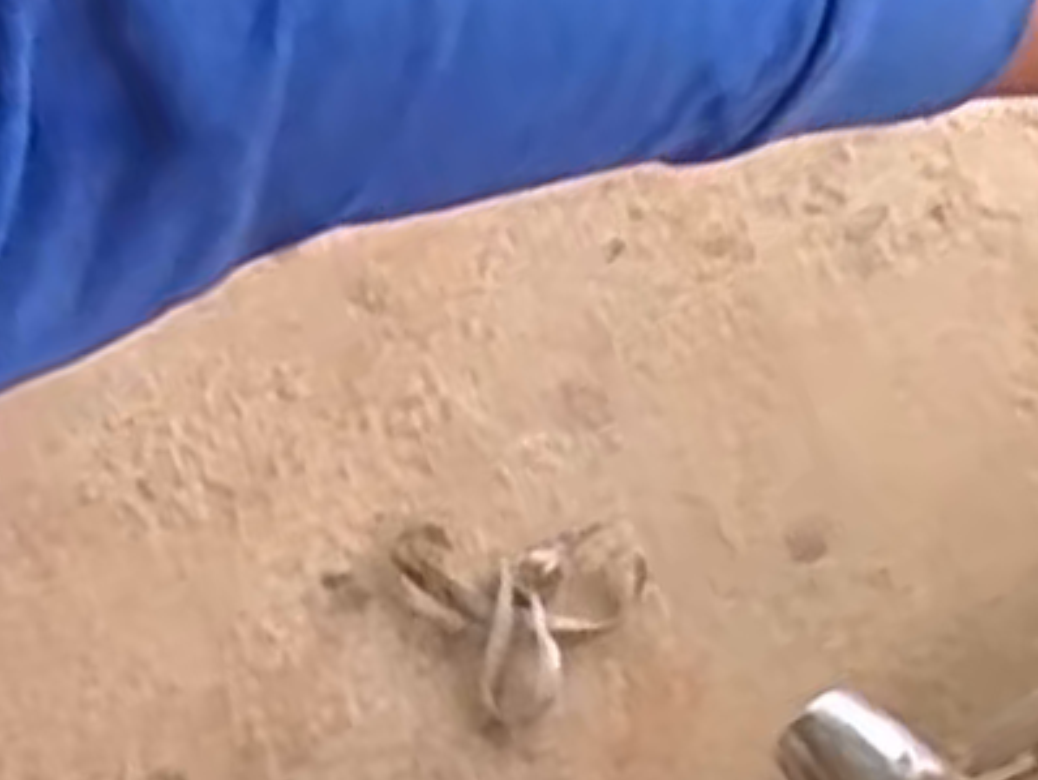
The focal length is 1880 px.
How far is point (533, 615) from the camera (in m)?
0.756
